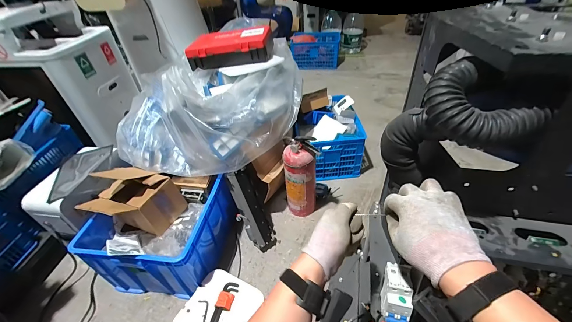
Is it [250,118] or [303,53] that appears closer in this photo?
[250,118]

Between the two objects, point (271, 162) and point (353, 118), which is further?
point (353, 118)

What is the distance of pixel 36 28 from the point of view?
1370mm

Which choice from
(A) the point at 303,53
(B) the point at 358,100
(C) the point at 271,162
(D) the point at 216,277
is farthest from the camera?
(A) the point at 303,53

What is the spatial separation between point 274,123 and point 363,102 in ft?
3.876

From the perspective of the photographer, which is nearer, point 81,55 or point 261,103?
point 261,103

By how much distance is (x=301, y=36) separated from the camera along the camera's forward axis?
2.472 m

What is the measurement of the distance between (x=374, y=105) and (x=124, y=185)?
5.583 ft

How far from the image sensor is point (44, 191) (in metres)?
1.041

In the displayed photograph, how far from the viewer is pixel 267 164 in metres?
1.107

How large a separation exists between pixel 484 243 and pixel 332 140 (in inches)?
37.56

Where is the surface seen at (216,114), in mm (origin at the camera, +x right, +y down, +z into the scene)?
(-270, -182, 997)

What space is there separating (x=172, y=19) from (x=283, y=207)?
123.3 cm

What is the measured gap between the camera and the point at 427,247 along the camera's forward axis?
300 mm

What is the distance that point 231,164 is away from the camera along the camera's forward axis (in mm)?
1009

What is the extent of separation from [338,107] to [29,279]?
5.172 ft

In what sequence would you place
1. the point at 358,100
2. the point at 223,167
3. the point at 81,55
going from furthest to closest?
the point at 358,100 > the point at 81,55 > the point at 223,167

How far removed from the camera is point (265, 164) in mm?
1104

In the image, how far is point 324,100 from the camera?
136.3 centimetres

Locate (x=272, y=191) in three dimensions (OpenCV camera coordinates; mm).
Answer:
(-65, 144, 1192)

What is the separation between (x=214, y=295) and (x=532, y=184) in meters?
0.888

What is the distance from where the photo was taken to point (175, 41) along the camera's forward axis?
1501mm

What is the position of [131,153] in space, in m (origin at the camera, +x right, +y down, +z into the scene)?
(-0.630, -0.031, 1.037)
